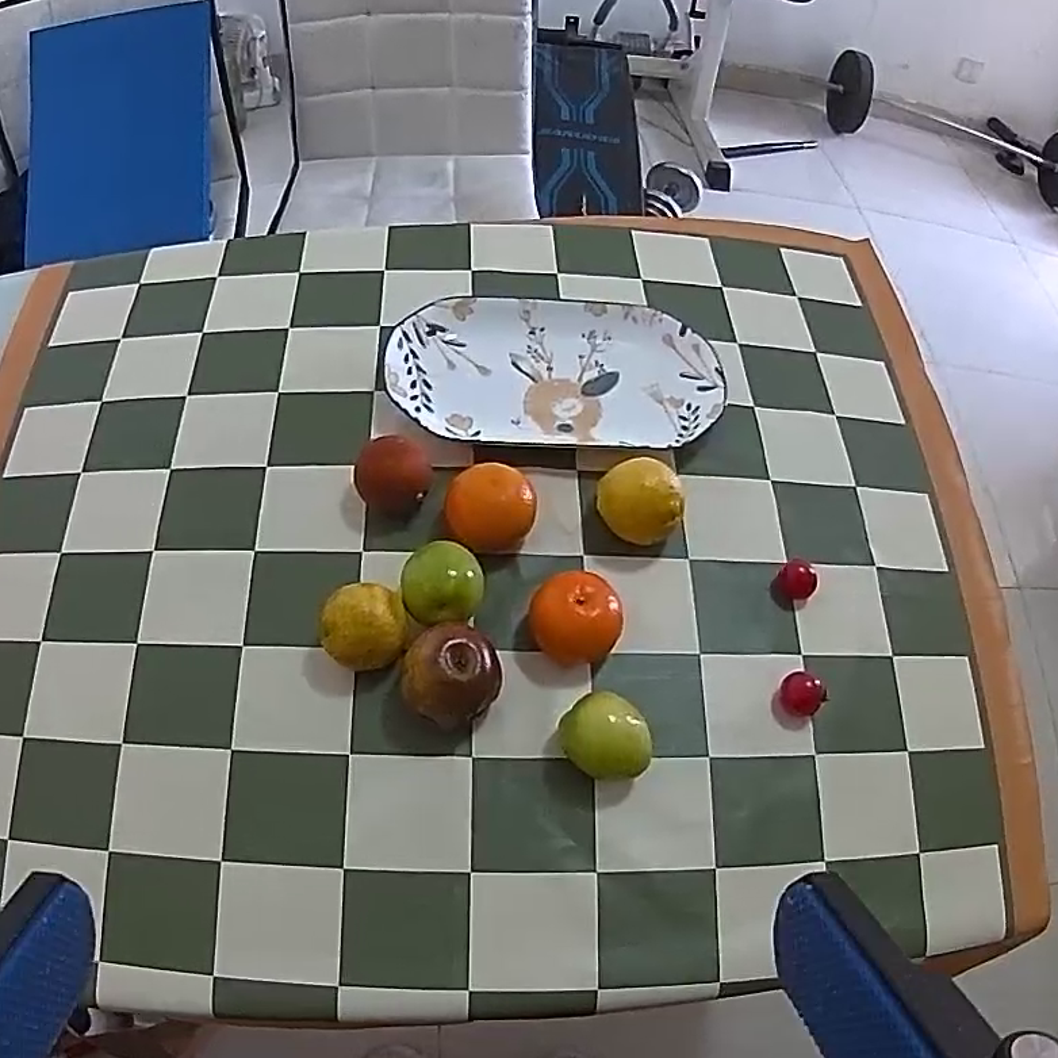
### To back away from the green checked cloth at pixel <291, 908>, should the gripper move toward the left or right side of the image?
right

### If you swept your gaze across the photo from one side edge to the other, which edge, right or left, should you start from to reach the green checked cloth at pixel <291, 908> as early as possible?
left

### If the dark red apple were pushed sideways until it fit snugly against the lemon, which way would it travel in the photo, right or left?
right

